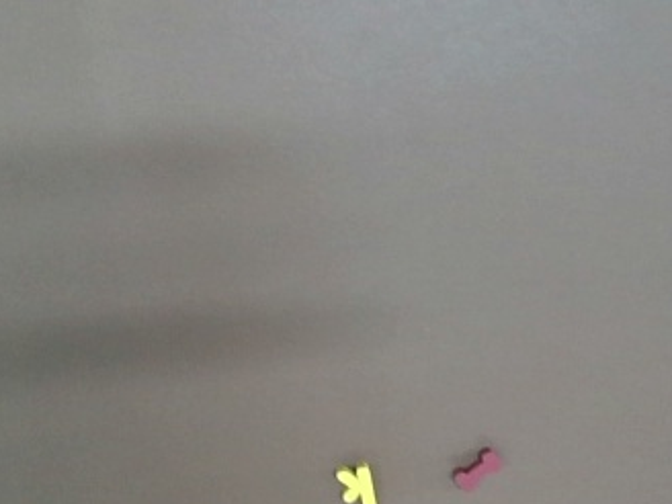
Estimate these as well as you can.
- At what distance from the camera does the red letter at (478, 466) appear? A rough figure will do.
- 0.52 m
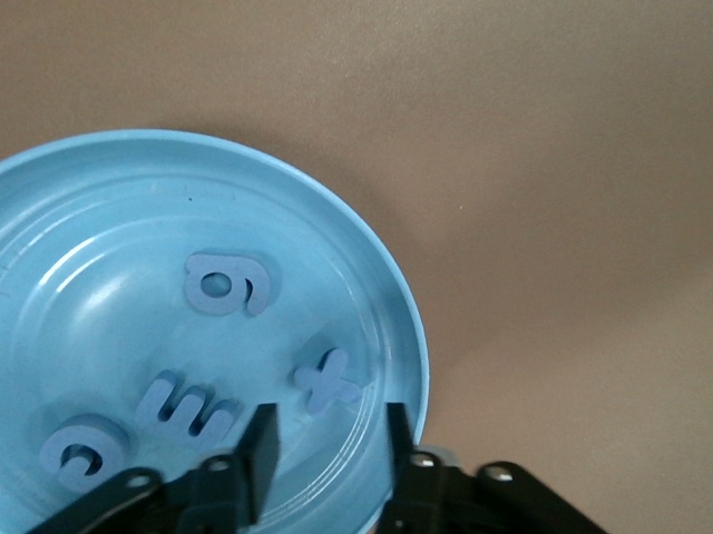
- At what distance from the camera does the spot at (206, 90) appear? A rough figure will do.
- 0.16 m
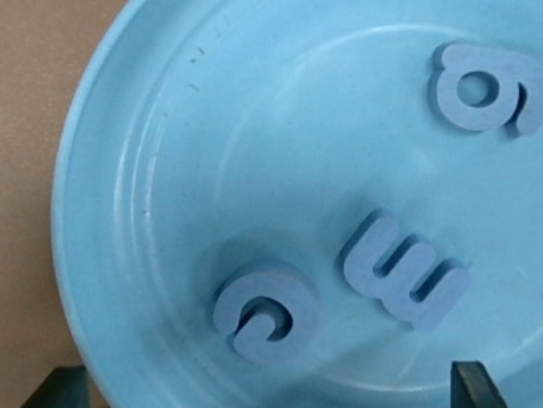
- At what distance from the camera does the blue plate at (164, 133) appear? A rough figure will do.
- 0.18 m
